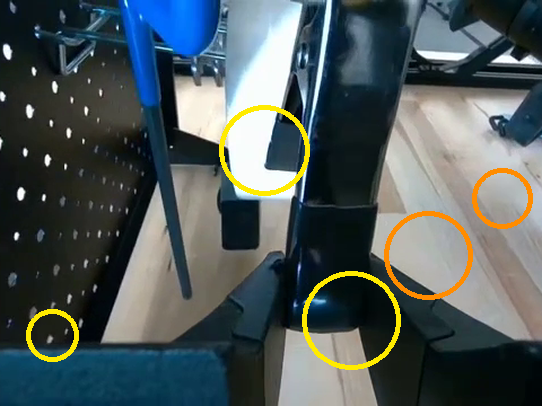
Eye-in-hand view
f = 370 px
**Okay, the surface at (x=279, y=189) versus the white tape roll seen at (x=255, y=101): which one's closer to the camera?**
white tape roll seen at (x=255, y=101)

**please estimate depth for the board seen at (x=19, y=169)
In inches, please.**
6.5

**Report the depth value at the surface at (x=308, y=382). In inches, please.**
9.2

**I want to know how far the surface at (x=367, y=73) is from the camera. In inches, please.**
3.1

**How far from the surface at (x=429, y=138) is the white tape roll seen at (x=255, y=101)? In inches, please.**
15.0

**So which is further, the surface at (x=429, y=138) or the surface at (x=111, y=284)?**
surface at (x=429, y=138)

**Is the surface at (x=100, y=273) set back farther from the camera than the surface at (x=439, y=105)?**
No.

